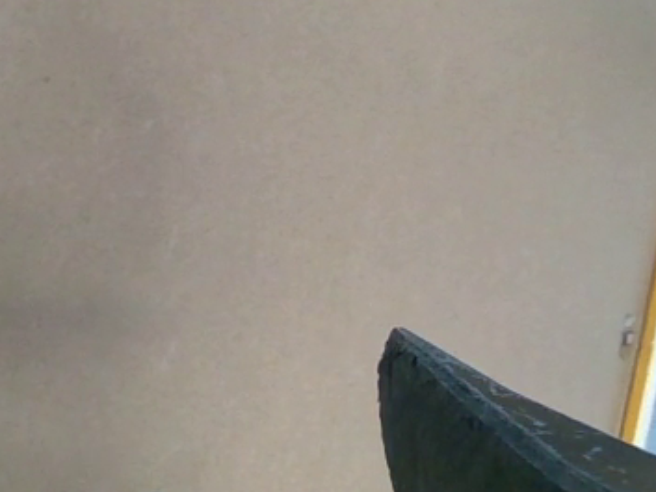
The depth of pixel (x=39, y=147) is twenty-one centimetres.
In the depth comparison of pixel (x=80, y=238) and pixel (x=469, y=192), the closer one is pixel (x=80, y=238).
Pixel (x=207, y=56) is at a depth of twenty-five centimetres.
The segment joining pixel (x=207, y=56) and pixel (x=80, y=238) has a length of seven centimetres.
Of the pair pixel (x=108, y=233) and pixel (x=452, y=429), the one farther out is pixel (x=108, y=233).
